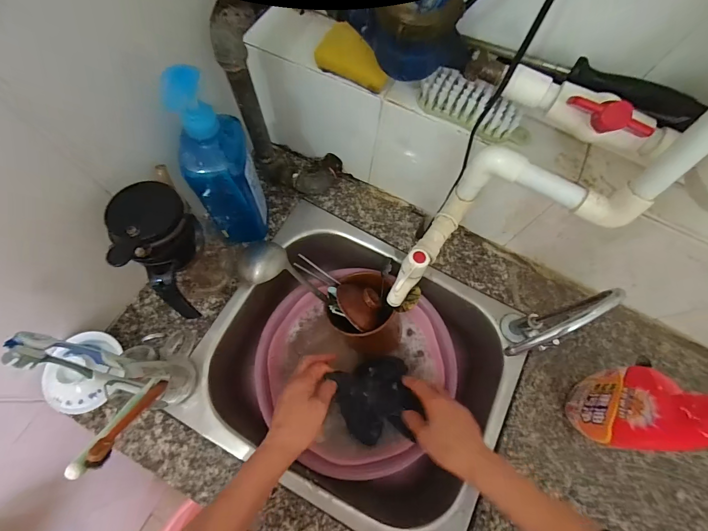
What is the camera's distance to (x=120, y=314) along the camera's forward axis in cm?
47.9

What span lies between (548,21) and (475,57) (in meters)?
0.11

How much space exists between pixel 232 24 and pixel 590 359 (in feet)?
2.07

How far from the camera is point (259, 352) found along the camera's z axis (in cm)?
51.1

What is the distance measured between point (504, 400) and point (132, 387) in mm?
481

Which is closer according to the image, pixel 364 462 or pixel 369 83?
pixel 369 83

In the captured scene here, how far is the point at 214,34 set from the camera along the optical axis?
0.35 m

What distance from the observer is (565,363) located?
49.9 cm

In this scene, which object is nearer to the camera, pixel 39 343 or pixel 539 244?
pixel 39 343

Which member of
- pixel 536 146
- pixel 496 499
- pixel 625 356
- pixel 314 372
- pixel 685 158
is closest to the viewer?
pixel 685 158

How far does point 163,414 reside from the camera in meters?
0.45

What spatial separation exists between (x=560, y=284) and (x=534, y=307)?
0.06 metres

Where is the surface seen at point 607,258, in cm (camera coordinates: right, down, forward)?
(35.2, -0.9, 47.2)

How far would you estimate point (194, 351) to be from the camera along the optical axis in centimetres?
47.6

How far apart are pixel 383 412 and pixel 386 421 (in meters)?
0.01

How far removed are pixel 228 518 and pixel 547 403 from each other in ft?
1.38

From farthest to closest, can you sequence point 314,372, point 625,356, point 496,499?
point 625,356, point 314,372, point 496,499

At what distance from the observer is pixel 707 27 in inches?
11.80

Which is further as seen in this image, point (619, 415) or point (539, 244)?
point (539, 244)

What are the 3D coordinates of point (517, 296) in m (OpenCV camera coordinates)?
(0.256, 0.049, 0.533)

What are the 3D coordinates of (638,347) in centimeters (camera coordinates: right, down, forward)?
(43.2, 12.5, 51.7)

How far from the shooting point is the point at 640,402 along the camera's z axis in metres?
0.36

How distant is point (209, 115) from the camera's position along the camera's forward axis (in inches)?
13.90
